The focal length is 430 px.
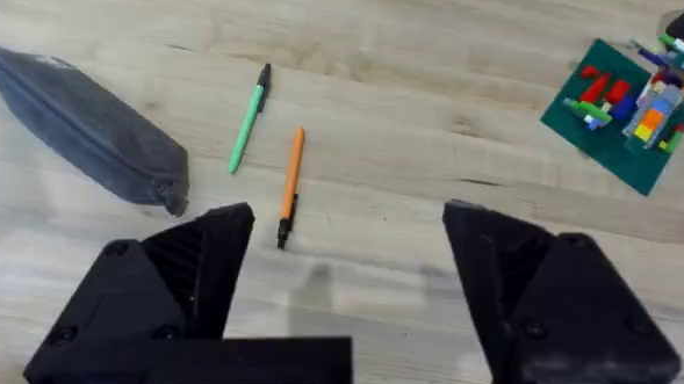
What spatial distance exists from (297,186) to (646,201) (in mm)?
431

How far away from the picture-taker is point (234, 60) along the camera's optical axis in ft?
1.731

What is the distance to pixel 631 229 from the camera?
51.4 cm

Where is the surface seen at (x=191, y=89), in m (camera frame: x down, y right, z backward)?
(-0.124, -0.183, -0.514)

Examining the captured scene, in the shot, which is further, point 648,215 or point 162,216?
point 648,215

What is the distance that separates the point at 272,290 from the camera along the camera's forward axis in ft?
1.525

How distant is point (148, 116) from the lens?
50.2 centimetres

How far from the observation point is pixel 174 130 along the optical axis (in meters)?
0.500

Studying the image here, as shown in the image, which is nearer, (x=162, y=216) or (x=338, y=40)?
(x=162, y=216)

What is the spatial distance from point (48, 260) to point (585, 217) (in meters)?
0.612

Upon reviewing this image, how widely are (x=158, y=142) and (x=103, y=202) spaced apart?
0.319 feet

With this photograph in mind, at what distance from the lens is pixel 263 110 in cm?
51.4

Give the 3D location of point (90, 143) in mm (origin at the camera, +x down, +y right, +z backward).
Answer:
(-46, -236, -399)

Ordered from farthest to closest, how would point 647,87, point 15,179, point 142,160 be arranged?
point 647,87
point 15,179
point 142,160

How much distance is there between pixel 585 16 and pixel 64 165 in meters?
0.699

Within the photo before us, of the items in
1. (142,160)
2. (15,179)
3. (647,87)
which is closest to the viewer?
(142,160)

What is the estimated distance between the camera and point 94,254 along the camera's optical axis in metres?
0.460

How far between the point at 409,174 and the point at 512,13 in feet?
0.930

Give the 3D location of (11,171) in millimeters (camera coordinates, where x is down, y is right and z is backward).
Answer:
(-23, -368, -474)

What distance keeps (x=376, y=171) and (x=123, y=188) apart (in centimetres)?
27.5

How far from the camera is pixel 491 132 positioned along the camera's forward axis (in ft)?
1.743

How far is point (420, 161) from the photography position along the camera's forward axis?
51.4 centimetres
